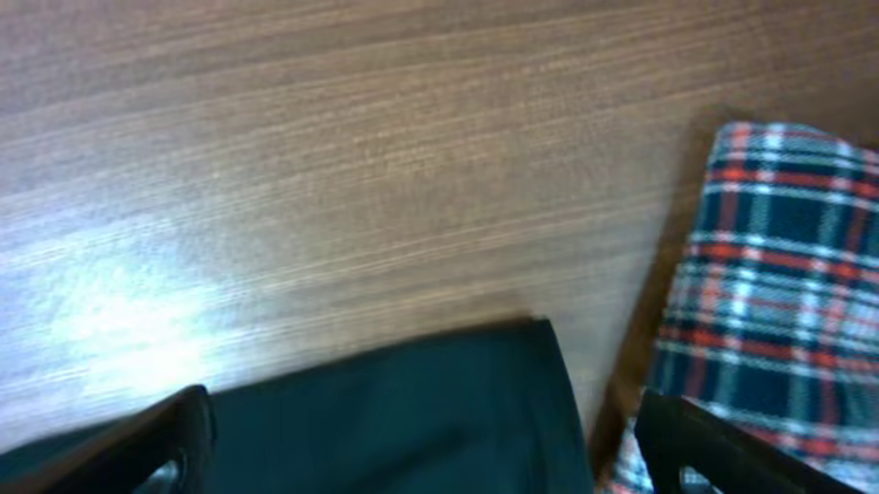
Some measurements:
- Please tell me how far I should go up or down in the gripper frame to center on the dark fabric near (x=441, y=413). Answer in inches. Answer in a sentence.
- In the wrist view, the vertical jog that puts the tool tip in line with the dark fabric near (x=441, y=413) is 3.6 inches down.
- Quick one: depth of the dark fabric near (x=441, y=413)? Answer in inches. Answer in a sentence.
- Relative to the camera, the dark fabric near (x=441, y=413) sits at a depth of 8.5 inches.
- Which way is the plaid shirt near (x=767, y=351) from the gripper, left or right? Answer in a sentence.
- Aligning the TCP with the plaid shirt near (x=767, y=351) requires a shift to the right.
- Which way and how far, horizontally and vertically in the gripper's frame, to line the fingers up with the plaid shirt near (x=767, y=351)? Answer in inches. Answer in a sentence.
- To line the gripper up with the plaid shirt near (x=767, y=351) in its own frame, it should move 5.4 inches right and 1.8 inches down.
